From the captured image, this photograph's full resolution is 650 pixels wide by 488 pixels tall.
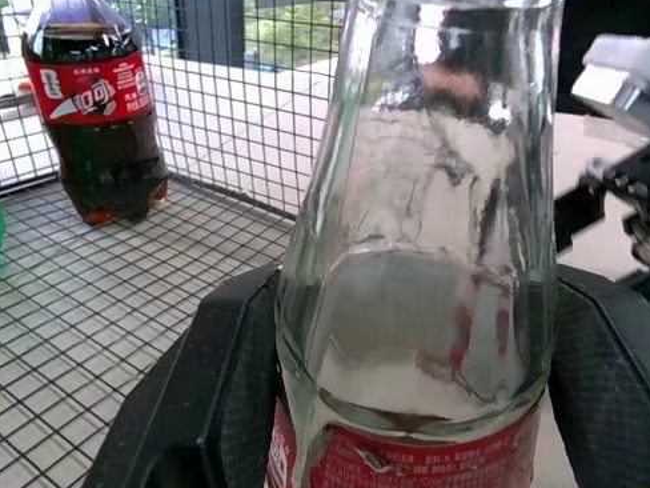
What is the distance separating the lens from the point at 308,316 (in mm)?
77

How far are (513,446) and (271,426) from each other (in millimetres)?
37

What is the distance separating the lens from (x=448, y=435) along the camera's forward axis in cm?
7.3

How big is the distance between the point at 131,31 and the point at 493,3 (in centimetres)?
29.3

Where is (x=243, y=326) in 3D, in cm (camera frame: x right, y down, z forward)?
(-1.1, 1.1, 7.4)

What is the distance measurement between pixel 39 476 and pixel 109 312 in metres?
0.095

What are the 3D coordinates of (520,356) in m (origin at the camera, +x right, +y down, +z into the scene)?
(0.028, 0.016, 0.074)

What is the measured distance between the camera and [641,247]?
0.218m

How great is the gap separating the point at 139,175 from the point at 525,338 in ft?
1.000

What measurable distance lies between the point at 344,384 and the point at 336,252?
19 mm

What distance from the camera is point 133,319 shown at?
10.65 inches

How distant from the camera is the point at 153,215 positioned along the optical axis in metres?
0.372

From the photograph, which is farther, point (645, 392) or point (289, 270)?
point (289, 270)

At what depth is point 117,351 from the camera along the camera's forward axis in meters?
0.250

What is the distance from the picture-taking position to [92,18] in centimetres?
29.4

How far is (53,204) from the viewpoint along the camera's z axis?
37.9cm

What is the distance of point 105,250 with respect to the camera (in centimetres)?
32.9

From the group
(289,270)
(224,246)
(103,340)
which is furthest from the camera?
(224,246)

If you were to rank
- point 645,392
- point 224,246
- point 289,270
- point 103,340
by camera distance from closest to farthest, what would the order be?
point 645,392 < point 289,270 < point 103,340 < point 224,246

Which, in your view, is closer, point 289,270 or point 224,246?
point 289,270

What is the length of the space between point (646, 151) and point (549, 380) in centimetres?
15.9

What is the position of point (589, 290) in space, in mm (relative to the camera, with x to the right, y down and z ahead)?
(40, 7, 77)

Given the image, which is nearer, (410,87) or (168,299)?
(410,87)
